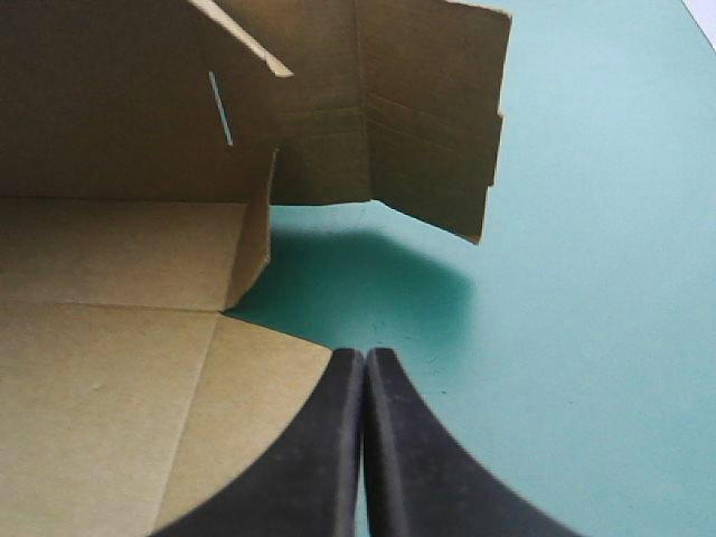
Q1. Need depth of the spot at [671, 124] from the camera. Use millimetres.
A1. 502 mm.

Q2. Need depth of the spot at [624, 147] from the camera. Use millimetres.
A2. 486 mm.

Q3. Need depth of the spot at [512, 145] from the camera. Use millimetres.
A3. 497 mm.

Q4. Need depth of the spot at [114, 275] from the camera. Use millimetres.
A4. 395 mm.

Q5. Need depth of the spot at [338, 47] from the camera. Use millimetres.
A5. 315 mm.

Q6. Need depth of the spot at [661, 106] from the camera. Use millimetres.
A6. 520 mm.

